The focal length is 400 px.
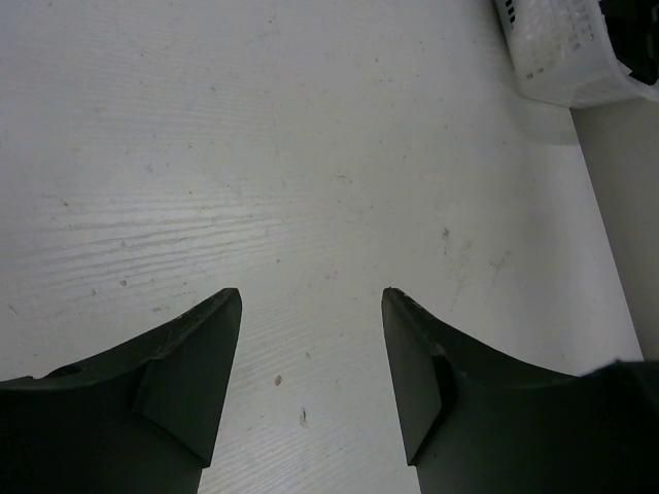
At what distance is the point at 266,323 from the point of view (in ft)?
0.765

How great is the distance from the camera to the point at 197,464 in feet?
0.336

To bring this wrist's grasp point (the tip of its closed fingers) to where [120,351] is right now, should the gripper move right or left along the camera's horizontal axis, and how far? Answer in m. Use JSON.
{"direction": "left", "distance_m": 0.040}

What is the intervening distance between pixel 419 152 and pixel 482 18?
0.832ft

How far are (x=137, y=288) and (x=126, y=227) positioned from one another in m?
0.031

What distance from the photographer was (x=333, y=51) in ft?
1.018

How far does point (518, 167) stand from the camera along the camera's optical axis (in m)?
0.454

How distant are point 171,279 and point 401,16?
0.327 metres

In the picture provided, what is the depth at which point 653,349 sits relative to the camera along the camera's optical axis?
59.4 cm

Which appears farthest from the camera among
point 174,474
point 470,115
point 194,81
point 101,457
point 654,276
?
point 654,276

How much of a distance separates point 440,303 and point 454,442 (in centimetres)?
26.8

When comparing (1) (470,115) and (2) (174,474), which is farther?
(1) (470,115)

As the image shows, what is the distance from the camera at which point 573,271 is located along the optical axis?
0.487 m

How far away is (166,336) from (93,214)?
0.124 meters

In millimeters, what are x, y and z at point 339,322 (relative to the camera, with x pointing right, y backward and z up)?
(11, -264, -46)

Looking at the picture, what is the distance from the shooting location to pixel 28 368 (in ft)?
0.542

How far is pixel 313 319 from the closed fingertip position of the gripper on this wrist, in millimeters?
107

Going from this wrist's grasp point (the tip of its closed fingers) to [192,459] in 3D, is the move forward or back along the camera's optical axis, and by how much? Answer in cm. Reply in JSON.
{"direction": "back", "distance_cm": 5.1}

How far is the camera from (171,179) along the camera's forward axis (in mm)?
216

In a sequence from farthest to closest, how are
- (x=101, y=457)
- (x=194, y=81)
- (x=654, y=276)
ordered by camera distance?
(x=654, y=276) → (x=194, y=81) → (x=101, y=457)

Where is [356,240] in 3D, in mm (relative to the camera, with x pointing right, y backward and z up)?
(25, -287, 9)

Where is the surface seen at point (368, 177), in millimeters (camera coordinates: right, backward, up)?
(35, -305, 57)

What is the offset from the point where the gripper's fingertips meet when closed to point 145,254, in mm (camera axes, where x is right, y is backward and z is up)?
(-84, -51, 16)

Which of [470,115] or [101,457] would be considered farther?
[470,115]

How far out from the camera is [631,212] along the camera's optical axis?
0.591 meters

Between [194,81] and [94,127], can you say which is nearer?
[94,127]

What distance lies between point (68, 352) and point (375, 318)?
18.4cm
